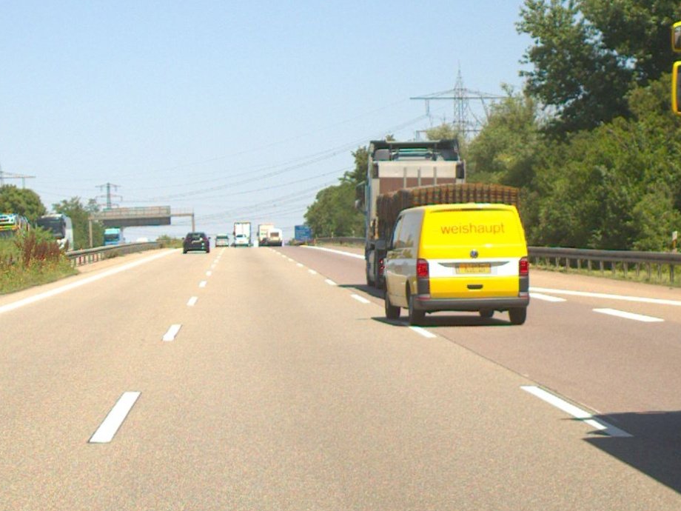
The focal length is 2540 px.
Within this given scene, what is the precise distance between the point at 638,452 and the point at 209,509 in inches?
162

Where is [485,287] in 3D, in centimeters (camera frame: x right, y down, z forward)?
(221, 49, 3876)

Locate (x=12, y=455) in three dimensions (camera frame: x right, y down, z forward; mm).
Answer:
(-2222, 1343, 17085)

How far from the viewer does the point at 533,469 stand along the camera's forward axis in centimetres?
1565

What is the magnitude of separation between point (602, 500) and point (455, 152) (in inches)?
2093

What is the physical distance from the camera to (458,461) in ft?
53.7

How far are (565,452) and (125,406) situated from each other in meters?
5.66

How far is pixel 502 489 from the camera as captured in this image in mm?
14623

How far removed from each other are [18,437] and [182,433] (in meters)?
1.21

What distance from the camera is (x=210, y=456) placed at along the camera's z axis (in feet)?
55.4

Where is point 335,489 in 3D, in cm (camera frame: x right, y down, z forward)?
(-3, 134, 1468)

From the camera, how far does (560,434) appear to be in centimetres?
1842

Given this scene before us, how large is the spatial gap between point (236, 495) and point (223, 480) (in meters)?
0.80

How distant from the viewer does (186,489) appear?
14.7 meters

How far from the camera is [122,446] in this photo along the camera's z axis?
58.2 ft

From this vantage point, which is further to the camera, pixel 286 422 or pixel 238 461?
pixel 286 422

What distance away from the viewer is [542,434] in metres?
18.4

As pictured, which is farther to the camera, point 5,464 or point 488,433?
point 488,433

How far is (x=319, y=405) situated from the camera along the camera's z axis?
21.5 meters

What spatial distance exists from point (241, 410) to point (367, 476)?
18.5ft

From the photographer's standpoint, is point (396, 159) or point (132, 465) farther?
point (396, 159)

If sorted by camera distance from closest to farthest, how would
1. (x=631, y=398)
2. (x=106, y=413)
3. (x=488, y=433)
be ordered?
(x=488, y=433)
(x=106, y=413)
(x=631, y=398)

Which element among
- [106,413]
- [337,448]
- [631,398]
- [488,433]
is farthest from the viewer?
[631,398]
